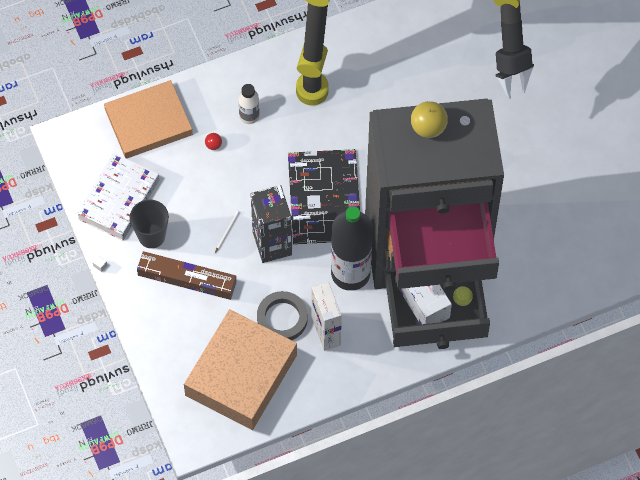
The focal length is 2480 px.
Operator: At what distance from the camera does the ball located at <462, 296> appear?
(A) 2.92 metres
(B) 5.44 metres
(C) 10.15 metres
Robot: B
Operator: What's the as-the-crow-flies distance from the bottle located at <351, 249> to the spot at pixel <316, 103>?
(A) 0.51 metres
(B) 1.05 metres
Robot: A
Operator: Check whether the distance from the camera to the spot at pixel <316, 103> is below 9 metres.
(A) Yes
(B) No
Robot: A
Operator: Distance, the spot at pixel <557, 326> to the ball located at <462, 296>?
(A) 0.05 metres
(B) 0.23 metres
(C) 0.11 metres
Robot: B
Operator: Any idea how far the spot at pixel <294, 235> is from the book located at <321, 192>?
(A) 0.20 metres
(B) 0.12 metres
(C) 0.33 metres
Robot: B
